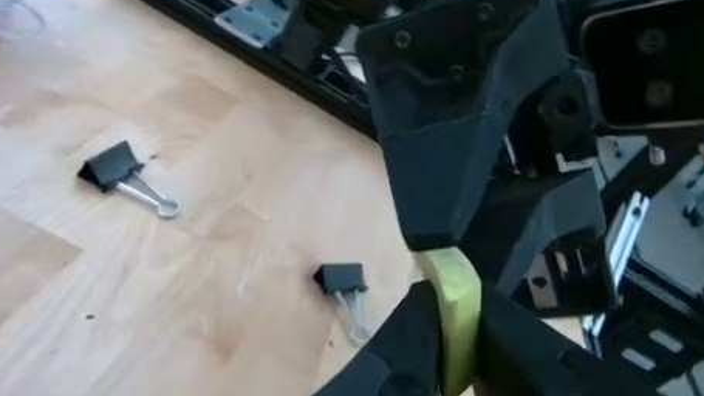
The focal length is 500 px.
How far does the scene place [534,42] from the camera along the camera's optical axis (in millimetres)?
138

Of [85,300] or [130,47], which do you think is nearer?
[85,300]

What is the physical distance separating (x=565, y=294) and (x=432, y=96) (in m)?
0.11

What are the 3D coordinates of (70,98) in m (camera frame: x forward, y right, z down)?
(0.351, -0.185, -0.066)

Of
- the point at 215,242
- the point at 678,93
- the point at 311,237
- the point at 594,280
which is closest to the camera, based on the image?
the point at 678,93

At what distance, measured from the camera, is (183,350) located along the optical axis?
25.6cm

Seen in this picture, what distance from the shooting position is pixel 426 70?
0.15m

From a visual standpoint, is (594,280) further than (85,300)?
No

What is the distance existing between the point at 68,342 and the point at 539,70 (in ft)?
0.74

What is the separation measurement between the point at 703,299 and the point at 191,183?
24.84 inches

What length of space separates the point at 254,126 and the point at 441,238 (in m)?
0.35

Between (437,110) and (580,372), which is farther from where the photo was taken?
(437,110)

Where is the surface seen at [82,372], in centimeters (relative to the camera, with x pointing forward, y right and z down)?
(22.8, -11.7, 7.6)

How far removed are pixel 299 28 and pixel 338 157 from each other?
132 mm

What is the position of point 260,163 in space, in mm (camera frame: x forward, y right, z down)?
(399, -70, -27)

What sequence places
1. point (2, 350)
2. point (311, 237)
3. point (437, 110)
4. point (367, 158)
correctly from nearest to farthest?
point (437, 110) < point (2, 350) < point (311, 237) < point (367, 158)

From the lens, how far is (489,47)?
0.456ft

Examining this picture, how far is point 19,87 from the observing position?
0.34 metres

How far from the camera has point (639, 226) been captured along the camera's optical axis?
48.1 centimetres

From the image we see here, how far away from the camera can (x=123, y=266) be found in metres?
0.28

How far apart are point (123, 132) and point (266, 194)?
10.2 centimetres

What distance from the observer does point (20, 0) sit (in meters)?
0.35

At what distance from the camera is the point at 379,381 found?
64 millimetres
